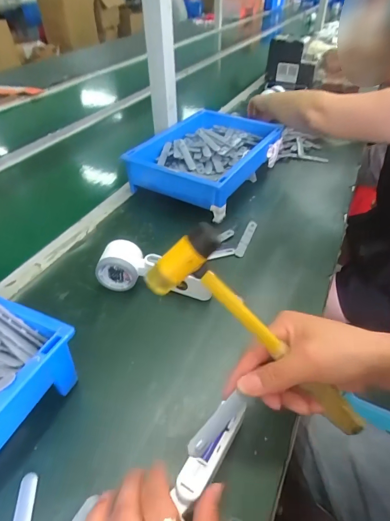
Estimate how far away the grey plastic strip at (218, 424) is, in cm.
28.4
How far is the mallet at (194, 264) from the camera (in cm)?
29.5
